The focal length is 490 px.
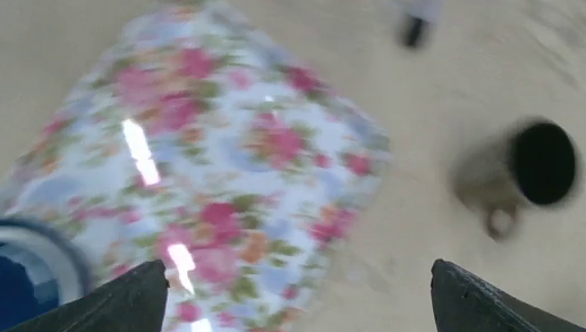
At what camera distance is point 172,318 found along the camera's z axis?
33.8cm

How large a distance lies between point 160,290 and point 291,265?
236 mm

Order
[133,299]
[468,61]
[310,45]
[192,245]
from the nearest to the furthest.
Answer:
[133,299], [192,245], [310,45], [468,61]

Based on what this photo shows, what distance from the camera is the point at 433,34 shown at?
455 mm

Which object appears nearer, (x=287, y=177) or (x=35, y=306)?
(x=35, y=306)

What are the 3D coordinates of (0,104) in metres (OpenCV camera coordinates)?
(-0.199, -0.041, 0.342)

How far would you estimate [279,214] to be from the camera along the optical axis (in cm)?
37.6

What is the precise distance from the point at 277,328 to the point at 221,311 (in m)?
0.043

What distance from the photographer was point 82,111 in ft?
1.150

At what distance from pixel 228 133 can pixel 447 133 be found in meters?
0.195

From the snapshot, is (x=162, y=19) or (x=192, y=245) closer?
(x=192, y=245)

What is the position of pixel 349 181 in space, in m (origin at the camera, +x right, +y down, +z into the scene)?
(0.046, 0.013, 0.398)

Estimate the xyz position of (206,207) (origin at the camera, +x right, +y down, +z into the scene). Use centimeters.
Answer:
(-6.3, 3.1, 36.1)

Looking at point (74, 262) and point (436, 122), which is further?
point (436, 122)

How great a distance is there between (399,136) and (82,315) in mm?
357

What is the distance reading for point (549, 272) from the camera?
44.0cm

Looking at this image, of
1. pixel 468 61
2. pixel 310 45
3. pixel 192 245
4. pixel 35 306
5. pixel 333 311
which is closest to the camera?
pixel 35 306

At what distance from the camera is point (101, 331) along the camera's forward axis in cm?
9.9

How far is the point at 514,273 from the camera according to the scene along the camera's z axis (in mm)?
429

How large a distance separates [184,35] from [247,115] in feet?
0.250

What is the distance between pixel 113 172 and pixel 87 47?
0.311 feet

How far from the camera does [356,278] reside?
38.6 cm

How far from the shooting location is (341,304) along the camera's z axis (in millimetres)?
378
